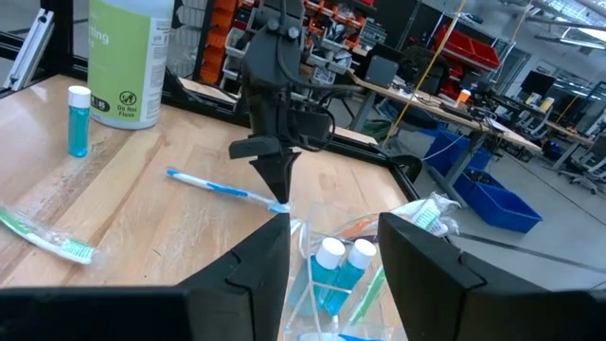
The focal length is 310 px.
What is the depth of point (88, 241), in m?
0.309
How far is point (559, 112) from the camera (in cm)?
493.0
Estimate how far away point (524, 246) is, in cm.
256.5
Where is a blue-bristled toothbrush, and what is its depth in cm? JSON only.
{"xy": [190, 180], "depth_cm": 44.3}
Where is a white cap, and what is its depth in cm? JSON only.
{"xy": [331, 251], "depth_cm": 27.4}
